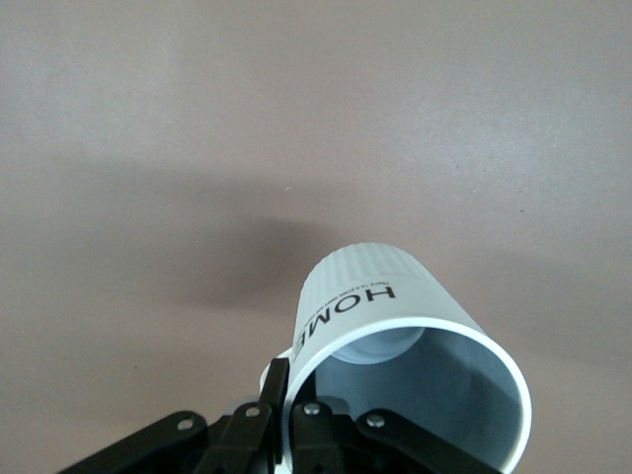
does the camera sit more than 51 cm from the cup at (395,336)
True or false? false
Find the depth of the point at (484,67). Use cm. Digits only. 34.0
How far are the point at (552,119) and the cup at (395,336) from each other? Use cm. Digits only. 26.6
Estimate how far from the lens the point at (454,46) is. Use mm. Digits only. 338
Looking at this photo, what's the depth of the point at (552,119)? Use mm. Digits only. 343
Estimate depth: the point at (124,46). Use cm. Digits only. 36.4
